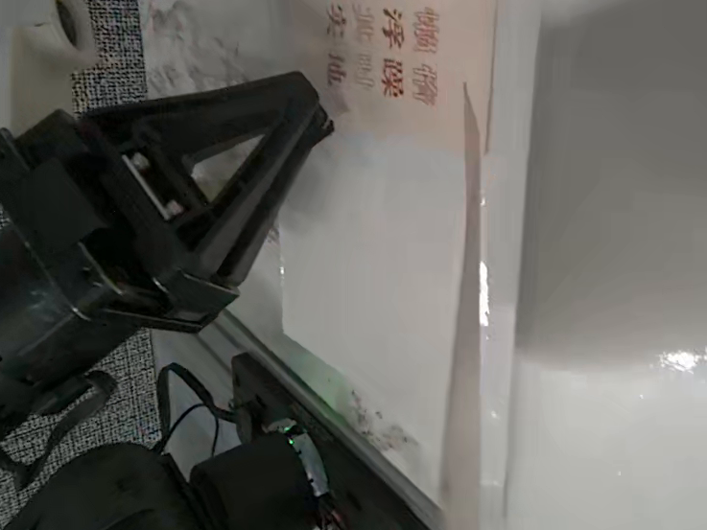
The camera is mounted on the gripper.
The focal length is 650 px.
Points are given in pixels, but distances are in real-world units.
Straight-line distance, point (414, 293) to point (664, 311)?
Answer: Approx. 0.12 m.
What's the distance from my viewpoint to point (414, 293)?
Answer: Approx. 0.28 m.
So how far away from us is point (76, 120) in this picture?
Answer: Approx. 0.24 m.
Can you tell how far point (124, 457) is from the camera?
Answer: Approx. 0.37 m.
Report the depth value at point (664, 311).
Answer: Approx. 0.17 m.
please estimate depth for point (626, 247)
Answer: Approx. 0.18 m.
